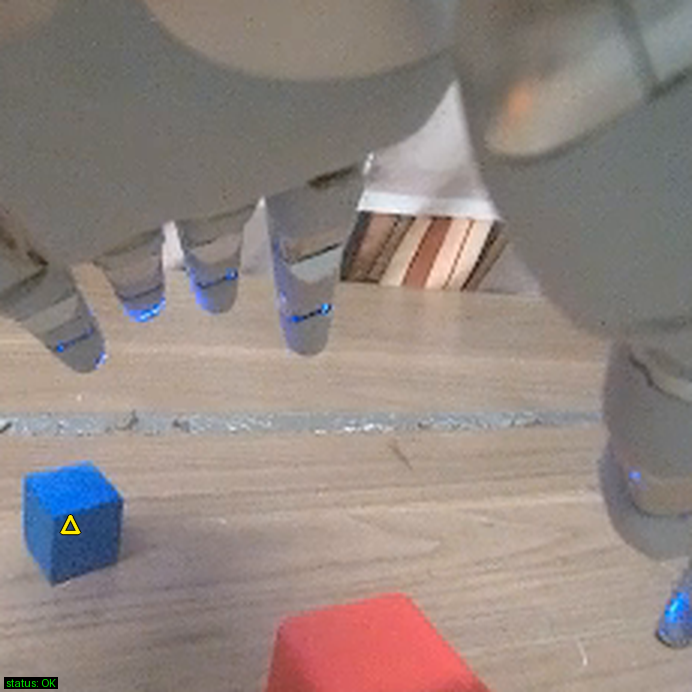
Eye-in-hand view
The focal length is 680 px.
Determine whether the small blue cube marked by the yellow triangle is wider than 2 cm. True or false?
True.

